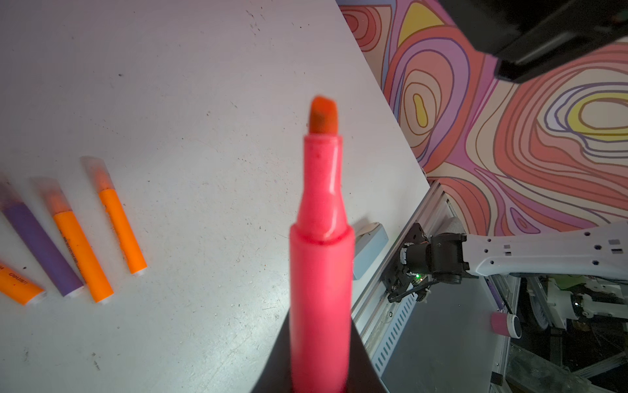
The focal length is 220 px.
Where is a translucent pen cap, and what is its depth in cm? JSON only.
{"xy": [95, 164], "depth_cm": 25.4}
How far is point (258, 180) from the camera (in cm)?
36.5
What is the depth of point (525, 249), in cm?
33.3
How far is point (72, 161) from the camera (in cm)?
24.4
